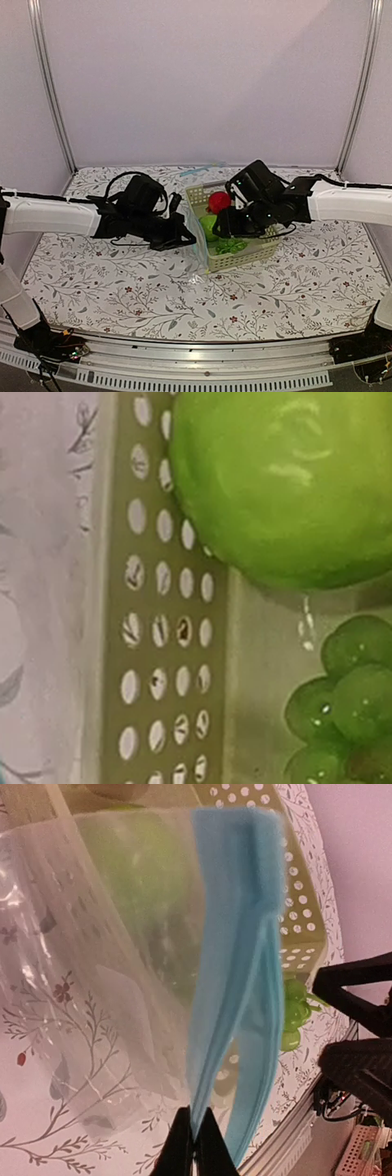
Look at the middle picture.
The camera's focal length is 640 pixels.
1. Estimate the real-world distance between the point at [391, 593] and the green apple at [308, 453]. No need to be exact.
about 0.08 metres
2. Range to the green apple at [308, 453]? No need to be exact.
about 0.14 metres
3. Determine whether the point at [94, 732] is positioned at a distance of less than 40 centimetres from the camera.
yes
